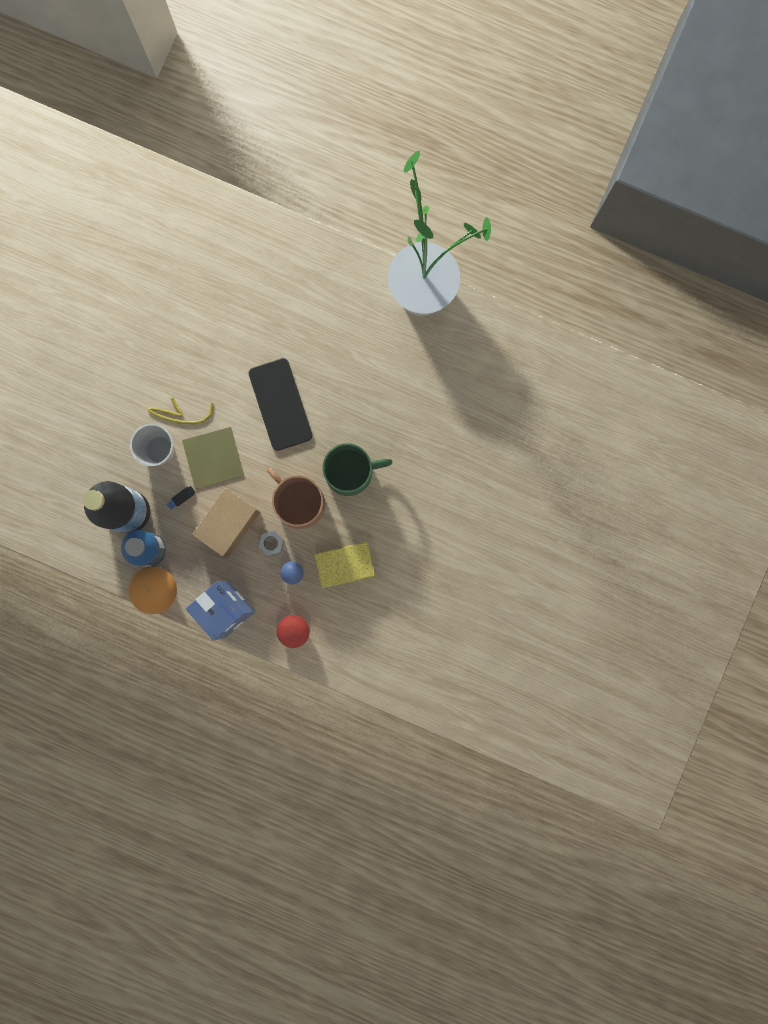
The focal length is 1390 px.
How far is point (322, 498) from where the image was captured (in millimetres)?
2337

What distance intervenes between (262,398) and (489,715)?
67.6cm

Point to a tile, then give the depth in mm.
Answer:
(213,457), 2431 mm

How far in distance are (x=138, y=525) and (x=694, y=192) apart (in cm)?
145.9

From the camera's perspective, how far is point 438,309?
233.9cm

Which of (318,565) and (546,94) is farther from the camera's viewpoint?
(546,94)

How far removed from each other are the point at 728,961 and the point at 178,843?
1.338m

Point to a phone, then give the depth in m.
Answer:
(280, 404), 2.432 m

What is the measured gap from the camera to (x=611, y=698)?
94.87 inches

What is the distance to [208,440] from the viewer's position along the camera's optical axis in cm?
243.3

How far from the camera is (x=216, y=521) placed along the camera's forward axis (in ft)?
7.691

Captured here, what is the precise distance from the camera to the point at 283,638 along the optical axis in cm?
236.6

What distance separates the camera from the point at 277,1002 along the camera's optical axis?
3.308 meters

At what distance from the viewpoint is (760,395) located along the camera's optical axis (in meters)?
3.393

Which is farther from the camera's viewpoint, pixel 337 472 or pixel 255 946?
pixel 255 946

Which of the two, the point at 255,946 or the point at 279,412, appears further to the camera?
the point at 255,946

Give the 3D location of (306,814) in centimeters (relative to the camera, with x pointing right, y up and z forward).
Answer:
(-18.5, -72.3, 333.4)

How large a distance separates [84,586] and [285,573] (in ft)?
3.705

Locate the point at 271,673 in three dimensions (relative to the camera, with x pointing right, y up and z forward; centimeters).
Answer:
(-27.1, -38.8, 335.4)
